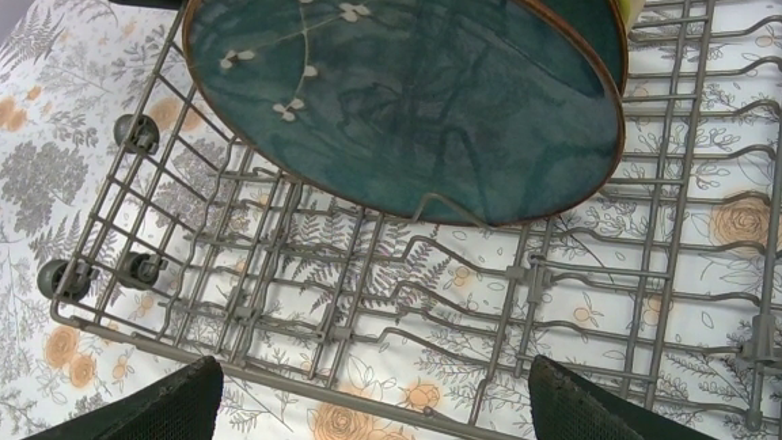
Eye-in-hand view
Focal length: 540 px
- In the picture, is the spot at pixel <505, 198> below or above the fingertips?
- Above
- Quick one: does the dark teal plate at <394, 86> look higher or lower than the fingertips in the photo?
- Higher
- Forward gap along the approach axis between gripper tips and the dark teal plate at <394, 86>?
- 14.3 centimeters
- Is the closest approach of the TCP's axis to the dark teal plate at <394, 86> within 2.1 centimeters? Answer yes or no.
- Yes
